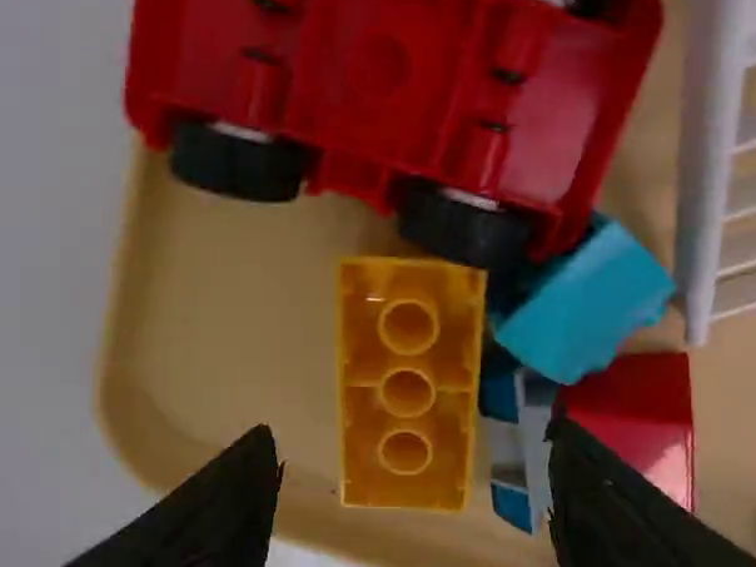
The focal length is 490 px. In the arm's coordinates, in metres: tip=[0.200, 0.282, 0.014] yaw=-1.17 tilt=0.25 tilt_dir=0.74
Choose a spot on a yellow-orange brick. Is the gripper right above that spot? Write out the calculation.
Yellow-orange brick: at (407, 383)
Where the gripper would land: (420, 400)
Offset right in the image ≈ -0.004 m
Offset up in the image ≈ 0.003 m
Image right, in the arm's axes = (cos(yaw), sin(yaw)) = (cos(-1.17), sin(-1.17)) = (0.390, -0.921)
Image up, in the arm's axes = (-sin(yaw), cos(yaw)) = (0.921, 0.390)
Move = offset right × image right + offset up × image up = -0.004 × (0.390, -0.921) + 0.003 × (0.921, 0.390) = (0.001, 0.005) m
Goal = tip + move = (0.200, 0.282) + (0.001, 0.005) = (0.201, 0.287) m
Length of the move = √(0.001² + 0.005²) = 0.005 m
Lined up (within 0.02 m)? 0.005 < 0.02, so yes
